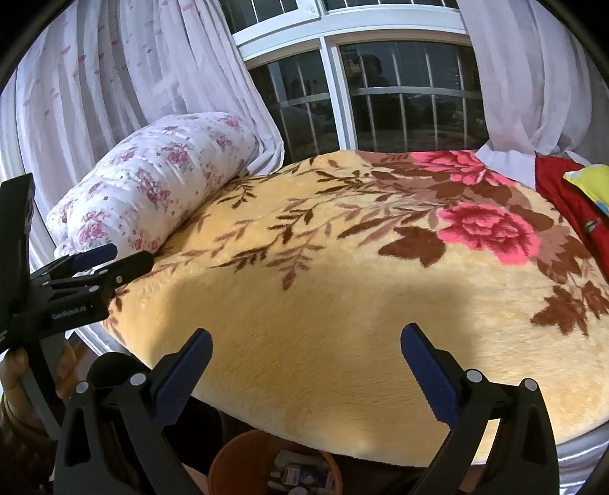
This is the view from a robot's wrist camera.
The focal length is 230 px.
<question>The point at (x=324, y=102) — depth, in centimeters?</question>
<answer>about 67.6 cm</answer>
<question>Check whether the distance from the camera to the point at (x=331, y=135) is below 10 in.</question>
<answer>no</answer>
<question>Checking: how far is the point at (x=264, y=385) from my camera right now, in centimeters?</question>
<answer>about 18.4 cm</answer>
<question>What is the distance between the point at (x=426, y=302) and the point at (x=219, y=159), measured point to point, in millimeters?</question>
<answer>about 598 mm</answer>
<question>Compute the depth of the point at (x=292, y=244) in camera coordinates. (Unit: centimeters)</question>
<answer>about 38.5 cm</answer>
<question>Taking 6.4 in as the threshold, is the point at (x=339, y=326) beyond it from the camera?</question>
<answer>yes</answer>
